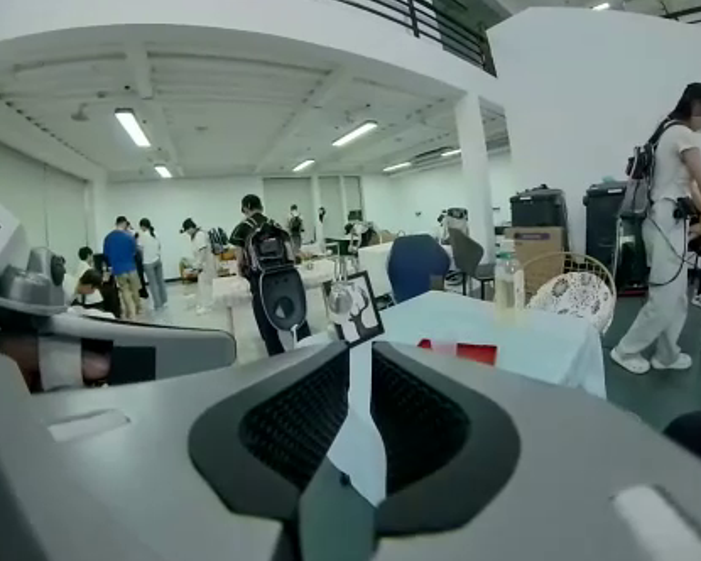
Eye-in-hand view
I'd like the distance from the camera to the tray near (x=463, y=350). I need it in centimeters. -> 60.7
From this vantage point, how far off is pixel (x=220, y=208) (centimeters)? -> 534.3
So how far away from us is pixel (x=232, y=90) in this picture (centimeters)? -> 226.2
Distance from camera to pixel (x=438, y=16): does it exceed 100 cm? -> Yes.
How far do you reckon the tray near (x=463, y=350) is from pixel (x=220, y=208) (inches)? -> 236.4
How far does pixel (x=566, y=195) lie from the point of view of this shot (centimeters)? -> 227.5
